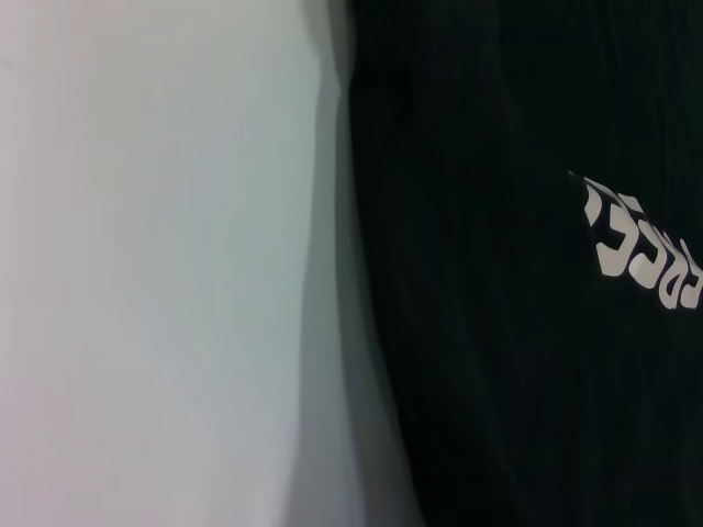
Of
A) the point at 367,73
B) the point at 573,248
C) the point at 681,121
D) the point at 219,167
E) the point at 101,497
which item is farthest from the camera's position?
the point at 681,121

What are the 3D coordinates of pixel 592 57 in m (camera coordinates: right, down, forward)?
(0.138, -0.117, 0.377)

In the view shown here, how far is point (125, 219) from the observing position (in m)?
0.15

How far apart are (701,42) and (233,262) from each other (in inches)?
21.10

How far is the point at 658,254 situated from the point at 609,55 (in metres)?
0.12

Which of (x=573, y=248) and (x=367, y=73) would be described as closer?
(x=367, y=73)

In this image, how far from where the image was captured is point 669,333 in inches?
14.58

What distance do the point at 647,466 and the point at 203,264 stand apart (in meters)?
0.26

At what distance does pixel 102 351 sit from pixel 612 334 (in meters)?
0.25

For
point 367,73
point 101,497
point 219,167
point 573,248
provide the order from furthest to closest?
point 573,248 → point 367,73 → point 219,167 → point 101,497

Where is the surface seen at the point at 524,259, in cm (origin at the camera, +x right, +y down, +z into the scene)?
(6.9, -0.3, 25.6)

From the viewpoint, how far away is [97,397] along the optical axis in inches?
5.48

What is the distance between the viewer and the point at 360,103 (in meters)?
0.22

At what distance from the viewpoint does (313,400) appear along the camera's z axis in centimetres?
18.2

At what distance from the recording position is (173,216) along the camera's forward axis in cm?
16.1

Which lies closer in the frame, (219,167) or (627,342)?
(219,167)

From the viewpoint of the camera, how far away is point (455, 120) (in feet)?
0.74

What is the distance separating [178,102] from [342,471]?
4.20 inches

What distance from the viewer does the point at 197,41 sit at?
178mm

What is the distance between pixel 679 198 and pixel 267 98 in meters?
0.34

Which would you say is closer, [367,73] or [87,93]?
[87,93]

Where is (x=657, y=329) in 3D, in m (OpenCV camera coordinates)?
(0.166, 0.033, 0.357)

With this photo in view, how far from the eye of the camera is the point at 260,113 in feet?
0.62
